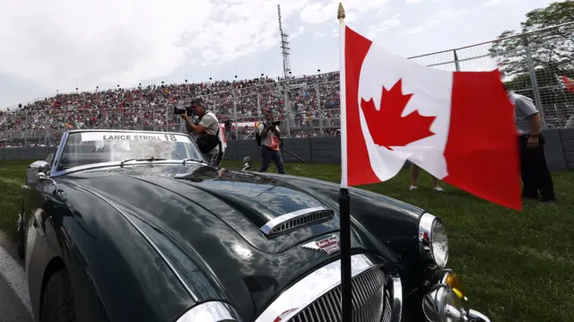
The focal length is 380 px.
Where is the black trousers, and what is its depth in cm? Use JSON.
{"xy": [535, 171], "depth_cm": 478.0}
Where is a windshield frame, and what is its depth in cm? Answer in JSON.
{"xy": [112, 163], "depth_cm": 305.7}
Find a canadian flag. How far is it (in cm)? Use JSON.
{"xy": [425, 122], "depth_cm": 165.0}
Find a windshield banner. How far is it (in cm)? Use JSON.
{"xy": [134, 136], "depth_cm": 338.9}
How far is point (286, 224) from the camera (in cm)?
197.3
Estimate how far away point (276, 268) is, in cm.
173.0
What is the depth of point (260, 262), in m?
1.749
